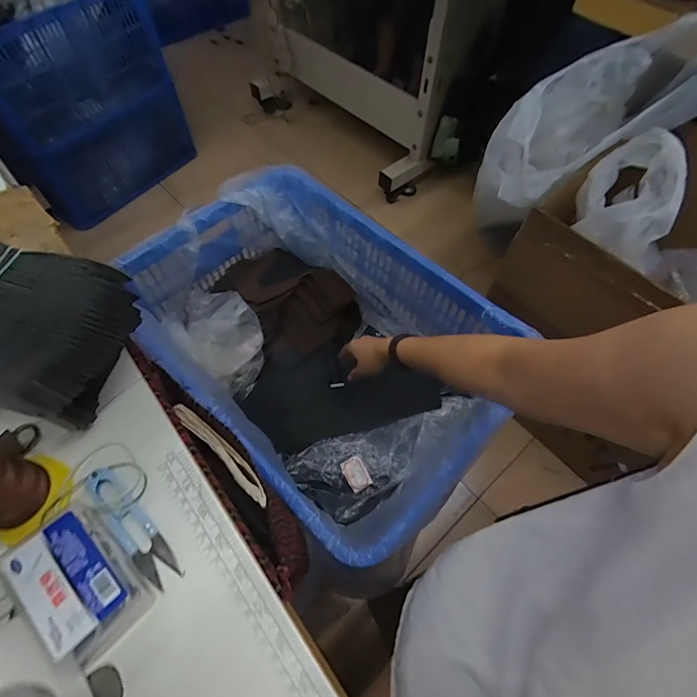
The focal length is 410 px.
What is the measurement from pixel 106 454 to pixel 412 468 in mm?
476

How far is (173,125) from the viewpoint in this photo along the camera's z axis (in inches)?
61.37

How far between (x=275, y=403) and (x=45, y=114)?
1165 mm

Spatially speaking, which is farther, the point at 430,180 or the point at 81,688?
the point at 430,180

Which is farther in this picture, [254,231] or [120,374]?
[254,231]

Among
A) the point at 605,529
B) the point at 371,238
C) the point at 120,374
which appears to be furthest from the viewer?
the point at 371,238

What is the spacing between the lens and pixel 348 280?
2.706 feet

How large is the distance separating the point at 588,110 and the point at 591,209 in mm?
230

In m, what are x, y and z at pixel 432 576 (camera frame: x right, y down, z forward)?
(0.092, 0.253, 0.456)

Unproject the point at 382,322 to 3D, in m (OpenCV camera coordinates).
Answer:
(0.069, -0.052, 0.836)

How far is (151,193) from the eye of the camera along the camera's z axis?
1593 millimetres

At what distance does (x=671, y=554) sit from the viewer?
216mm

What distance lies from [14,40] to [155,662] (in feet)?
4.799

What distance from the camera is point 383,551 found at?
0.448 metres

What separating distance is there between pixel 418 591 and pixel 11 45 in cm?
152.9

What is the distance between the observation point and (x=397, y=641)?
17.32 inches

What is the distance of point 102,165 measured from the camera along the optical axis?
4.605ft

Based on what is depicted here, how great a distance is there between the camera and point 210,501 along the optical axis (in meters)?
0.310

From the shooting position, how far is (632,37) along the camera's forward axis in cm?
71.6

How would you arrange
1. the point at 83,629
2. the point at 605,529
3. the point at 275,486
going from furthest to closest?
1. the point at 275,486
2. the point at 605,529
3. the point at 83,629

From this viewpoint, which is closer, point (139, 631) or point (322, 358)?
point (139, 631)

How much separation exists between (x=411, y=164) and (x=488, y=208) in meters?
0.642

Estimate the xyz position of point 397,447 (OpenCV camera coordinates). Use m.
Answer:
(0.084, 0.169, 0.702)
